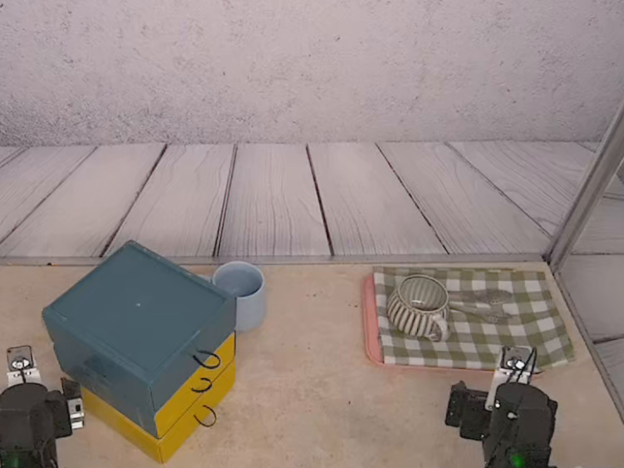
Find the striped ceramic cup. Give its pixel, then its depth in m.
(419, 304), 1.142 m
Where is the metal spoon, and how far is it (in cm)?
(494, 306), 115.3 cm
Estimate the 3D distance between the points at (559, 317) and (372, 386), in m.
0.357
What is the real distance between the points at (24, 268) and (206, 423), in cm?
53.0
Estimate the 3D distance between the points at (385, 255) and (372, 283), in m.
0.123
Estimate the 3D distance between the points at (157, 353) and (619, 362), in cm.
82.1
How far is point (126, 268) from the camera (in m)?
0.932
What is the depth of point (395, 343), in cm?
109.0
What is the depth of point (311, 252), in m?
1.271
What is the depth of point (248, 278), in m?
1.112
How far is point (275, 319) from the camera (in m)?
1.139
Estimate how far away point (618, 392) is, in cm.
108.7
